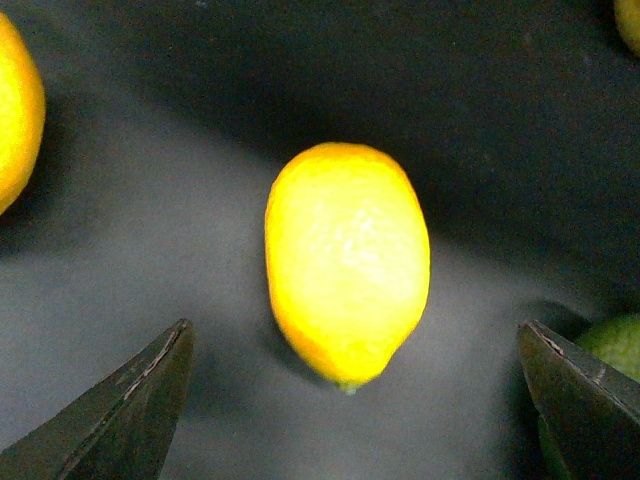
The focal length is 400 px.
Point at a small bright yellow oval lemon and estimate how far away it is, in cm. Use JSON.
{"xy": [347, 264], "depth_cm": 12.3}
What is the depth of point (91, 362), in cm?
15.9
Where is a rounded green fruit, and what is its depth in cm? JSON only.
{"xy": [605, 341], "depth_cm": 15.6}
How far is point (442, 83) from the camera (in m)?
0.205
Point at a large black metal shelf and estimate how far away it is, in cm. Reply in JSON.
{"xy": [141, 230], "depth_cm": 17.0}
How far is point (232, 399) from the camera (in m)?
0.163
